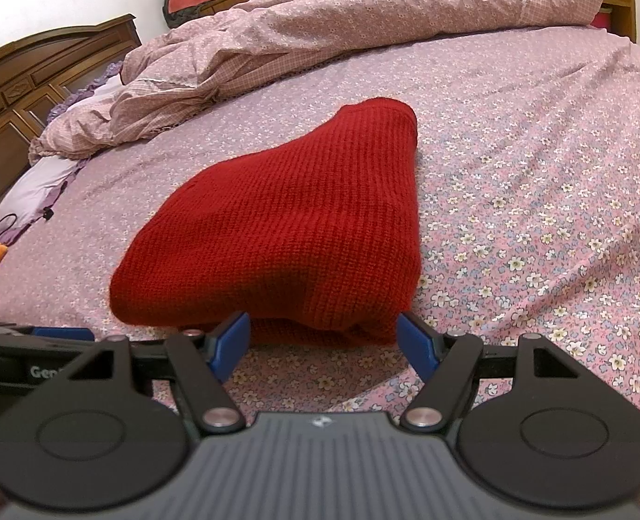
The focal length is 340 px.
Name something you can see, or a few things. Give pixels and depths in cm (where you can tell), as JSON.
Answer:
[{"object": "lilac pillow", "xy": [39, 179], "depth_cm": 82.1}, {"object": "wooden headboard", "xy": [15, 82]}, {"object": "crumpled pink quilt", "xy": [341, 25], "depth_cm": 62.8}]

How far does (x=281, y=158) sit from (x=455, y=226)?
0.479ft

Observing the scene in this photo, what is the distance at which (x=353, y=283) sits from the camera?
18.3 cm

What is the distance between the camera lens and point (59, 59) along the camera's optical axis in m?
1.170

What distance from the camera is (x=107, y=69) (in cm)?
140.1

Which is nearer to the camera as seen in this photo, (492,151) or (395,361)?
(395,361)

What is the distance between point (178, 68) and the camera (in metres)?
0.727

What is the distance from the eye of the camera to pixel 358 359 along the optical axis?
0.726 ft

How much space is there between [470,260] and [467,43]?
0.587 m

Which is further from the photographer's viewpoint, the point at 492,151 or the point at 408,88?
the point at 408,88

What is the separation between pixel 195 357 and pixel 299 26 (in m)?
0.774

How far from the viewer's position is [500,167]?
0.956 feet

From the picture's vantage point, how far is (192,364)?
74mm

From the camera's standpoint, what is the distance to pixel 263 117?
1.905 ft

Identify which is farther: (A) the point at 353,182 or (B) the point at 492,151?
(B) the point at 492,151

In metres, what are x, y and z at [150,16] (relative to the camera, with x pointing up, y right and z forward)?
(1.765, -1.269, 1.871)

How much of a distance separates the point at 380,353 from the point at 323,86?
21.15 inches

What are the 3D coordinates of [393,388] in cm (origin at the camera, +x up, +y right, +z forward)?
(-7.7, 4.3, 19.4)
